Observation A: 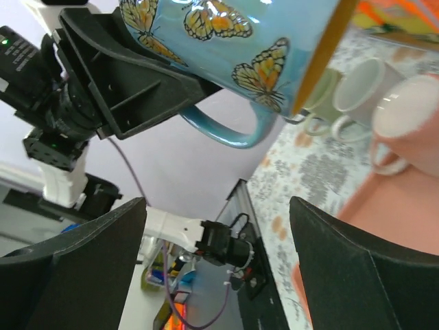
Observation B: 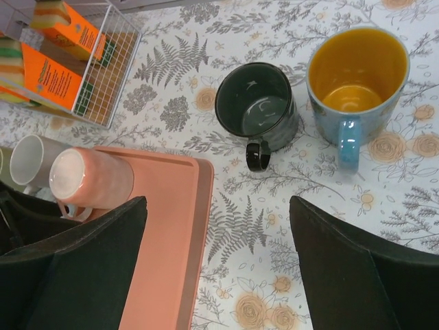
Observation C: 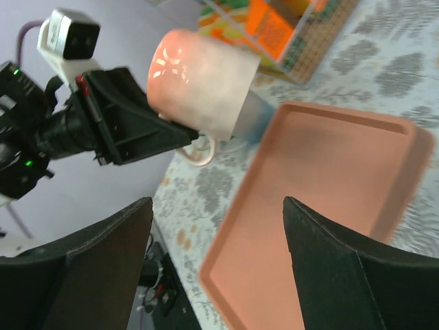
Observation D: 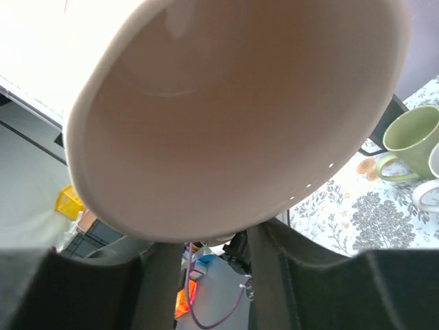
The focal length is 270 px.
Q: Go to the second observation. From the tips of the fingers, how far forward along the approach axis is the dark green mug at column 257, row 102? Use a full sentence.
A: The gripper's remaining advance to be level with the dark green mug at column 257, row 102 is 9.2 in.
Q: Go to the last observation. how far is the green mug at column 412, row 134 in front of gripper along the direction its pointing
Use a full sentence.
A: The forward offset of the green mug at column 412, row 134 from the gripper's fingertips along the tool axis is 9.7 in.
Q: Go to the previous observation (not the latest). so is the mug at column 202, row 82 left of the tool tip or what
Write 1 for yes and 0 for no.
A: 1
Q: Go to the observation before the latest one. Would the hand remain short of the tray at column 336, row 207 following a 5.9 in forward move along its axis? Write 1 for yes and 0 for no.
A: 0
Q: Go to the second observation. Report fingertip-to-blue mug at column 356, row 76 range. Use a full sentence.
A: The blue mug at column 356, row 76 lies roughly 10.4 in from the fingertips.
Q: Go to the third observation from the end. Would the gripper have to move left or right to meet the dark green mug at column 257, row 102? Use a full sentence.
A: Relative to my fingers, the dark green mug at column 257, row 102 is on my right.
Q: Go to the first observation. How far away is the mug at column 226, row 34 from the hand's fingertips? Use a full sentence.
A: Measured from the fingertips, the mug at column 226, row 34 is 3.3 in away.
